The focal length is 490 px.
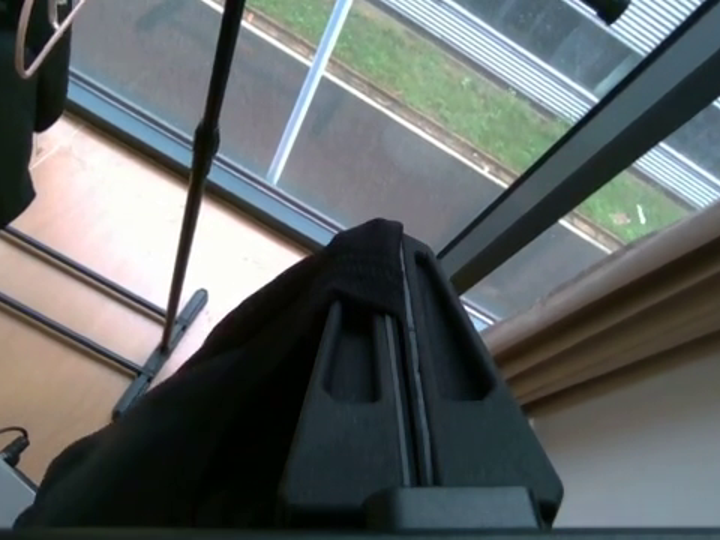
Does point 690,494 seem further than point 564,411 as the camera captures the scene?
No

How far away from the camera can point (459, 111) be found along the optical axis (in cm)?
117.5

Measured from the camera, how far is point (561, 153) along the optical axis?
1.026m

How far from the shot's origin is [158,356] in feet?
4.398

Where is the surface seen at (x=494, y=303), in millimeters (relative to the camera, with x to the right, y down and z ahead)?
(444, 113, 1603)

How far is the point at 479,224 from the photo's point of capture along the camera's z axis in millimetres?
1285

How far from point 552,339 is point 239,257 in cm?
94.4

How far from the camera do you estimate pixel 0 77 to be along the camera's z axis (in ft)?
2.042

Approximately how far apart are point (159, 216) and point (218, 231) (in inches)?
7.19

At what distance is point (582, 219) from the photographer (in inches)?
48.79

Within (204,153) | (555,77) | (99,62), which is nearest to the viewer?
(204,153)

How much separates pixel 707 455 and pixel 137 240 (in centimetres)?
148.9

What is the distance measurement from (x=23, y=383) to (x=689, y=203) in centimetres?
163.2

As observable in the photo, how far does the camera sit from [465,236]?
1.310 meters

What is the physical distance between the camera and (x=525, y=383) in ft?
4.292

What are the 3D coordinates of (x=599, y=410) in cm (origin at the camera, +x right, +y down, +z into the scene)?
(60.9, 35.7, 123.2)

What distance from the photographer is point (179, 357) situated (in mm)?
1328

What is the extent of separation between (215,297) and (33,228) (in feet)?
1.768

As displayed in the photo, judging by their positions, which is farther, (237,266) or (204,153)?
(237,266)

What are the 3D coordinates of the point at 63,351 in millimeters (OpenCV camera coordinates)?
(-769, 214, 1246)

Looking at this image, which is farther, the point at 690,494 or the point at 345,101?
the point at 345,101

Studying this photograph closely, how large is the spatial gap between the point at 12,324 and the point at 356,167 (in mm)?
1004

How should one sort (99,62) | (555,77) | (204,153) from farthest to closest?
(99,62) → (555,77) → (204,153)
